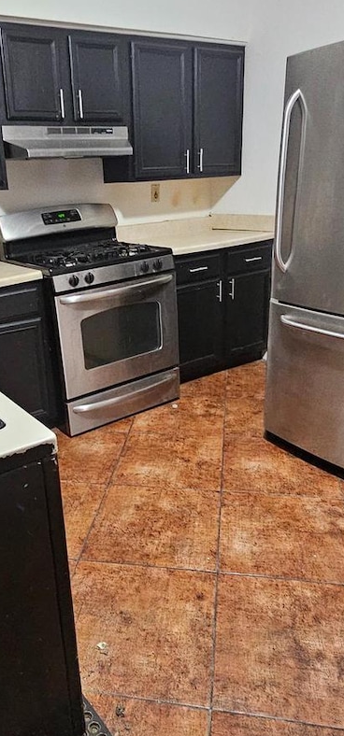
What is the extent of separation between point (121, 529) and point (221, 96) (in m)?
2.90

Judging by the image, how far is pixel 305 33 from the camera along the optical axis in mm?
3291

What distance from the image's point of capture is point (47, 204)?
3128mm

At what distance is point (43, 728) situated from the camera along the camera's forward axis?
118cm

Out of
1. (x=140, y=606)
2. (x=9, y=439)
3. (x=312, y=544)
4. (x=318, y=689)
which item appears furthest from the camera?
(x=312, y=544)

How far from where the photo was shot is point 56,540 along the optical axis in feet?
3.46

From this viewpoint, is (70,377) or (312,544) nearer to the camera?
(312,544)

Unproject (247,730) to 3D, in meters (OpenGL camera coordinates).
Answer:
(0.19, -0.92, -1.35)

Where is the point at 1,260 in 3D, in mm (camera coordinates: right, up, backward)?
(-1000, 629, -2972)

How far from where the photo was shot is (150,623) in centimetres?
166

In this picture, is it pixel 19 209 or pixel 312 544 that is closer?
pixel 312 544

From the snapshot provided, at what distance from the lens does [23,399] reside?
270 centimetres

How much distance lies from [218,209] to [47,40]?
1.78 m

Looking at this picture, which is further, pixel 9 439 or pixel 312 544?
pixel 312 544

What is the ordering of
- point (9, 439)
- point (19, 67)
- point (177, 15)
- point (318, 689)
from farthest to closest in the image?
point (177, 15), point (19, 67), point (318, 689), point (9, 439)

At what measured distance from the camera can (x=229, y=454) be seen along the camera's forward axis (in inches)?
105

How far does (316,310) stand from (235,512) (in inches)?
37.2

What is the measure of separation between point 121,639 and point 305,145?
6.48 ft

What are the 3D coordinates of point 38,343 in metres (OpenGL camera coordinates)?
(-0.70, 0.13, -2.68)

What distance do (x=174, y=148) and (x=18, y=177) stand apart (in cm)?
103

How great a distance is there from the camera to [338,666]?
1.53 m

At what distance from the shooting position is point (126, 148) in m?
3.04

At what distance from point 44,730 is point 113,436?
5.68 ft
